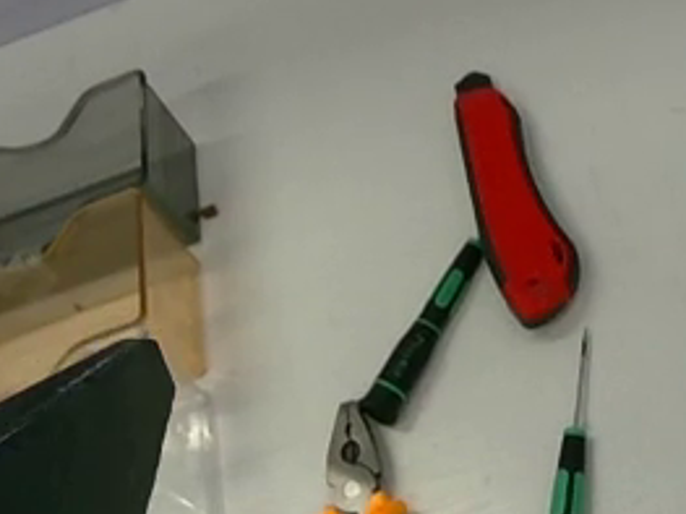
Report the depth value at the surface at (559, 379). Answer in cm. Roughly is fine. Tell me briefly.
In camera coordinates, the surface at (559, 379) has a depth of 45cm.
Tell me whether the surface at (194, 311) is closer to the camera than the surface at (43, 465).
Nope
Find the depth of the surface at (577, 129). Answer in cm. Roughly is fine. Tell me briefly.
In this image, the depth of the surface at (577, 129) is roughly 51cm.
